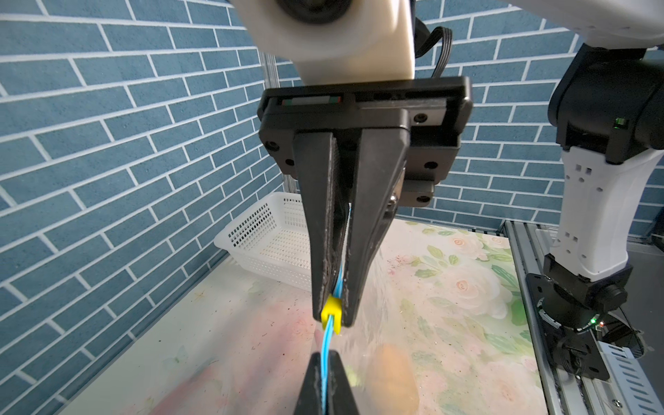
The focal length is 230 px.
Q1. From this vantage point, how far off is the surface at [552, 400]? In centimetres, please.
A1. That's 34.3 centimeters.

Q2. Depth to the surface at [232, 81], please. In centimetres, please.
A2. Its depth is about 62.8 centimeters.

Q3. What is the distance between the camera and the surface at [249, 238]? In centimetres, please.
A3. 64.4 centimeters, roughly.

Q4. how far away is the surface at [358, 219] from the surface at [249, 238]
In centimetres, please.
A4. About 59.5 centimeters, straight-line.

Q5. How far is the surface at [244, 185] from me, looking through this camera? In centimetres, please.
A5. Roughly 72.9 centimeters.

